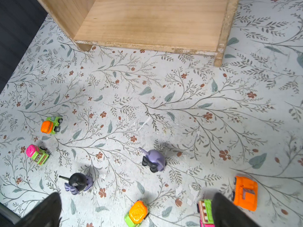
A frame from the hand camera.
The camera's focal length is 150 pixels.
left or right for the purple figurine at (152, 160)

That's right.

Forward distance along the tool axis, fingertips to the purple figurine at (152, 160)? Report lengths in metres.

Looks like 0.137 m.

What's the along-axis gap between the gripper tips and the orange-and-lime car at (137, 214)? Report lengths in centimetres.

9.4 cm along the approach axis.

